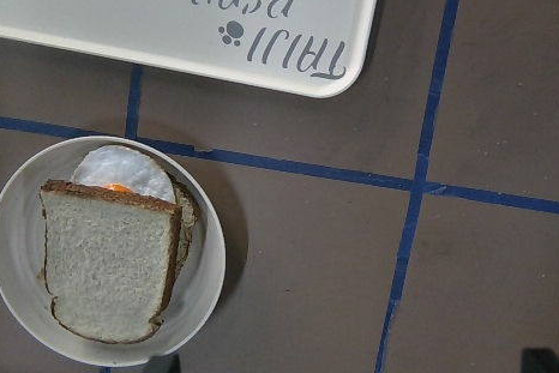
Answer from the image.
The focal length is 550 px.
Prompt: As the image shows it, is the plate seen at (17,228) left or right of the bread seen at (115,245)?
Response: Left.

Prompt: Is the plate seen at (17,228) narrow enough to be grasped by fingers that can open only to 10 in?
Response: Yep.

